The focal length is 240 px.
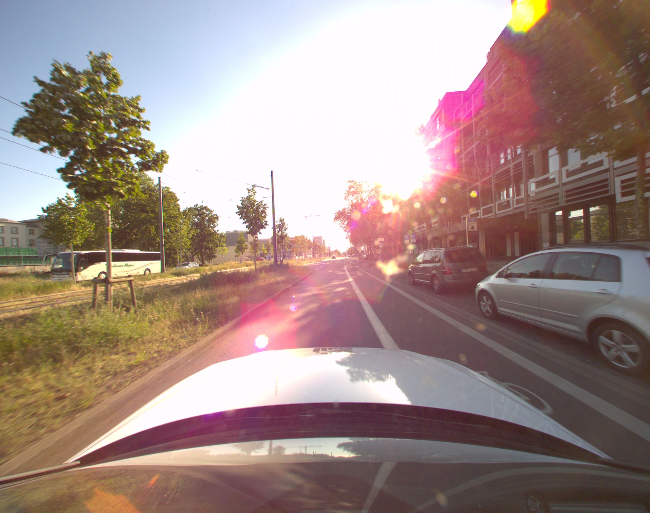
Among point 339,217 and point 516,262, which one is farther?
point 339,217

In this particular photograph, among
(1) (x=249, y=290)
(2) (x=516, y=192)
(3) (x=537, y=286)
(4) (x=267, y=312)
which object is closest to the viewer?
(3) (x=537, y=286)

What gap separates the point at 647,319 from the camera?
277cm

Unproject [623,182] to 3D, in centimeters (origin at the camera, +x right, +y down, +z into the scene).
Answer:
(1371, -335, 1135)

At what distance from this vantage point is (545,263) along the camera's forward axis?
4.14 metres

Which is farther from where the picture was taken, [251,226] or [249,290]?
[251,226]

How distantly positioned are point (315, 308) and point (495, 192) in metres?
24.0

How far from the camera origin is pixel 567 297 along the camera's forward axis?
3646mm

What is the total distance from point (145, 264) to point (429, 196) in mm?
34985

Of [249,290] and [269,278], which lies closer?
[249,290]

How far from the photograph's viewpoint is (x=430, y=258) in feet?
31.1

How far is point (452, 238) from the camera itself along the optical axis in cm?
3016

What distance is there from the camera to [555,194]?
14876mm

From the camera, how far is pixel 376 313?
251 inches

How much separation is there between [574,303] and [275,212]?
2275cm

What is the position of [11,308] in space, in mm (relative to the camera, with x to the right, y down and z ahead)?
(-11139, 1866, 8525)

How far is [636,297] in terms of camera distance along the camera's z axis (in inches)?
112

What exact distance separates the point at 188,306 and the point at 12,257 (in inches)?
4519

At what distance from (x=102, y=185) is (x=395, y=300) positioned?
796cm

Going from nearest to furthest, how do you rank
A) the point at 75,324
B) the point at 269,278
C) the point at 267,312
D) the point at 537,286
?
1. the point at 537,286
2. the point at 75,324
3. the point at 267,312
4. the point at 269,278

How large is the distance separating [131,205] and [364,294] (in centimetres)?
4975

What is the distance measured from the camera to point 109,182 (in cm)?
495

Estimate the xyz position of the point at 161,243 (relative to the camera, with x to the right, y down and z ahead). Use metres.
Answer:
(-27.68, -1.88, 40.15)
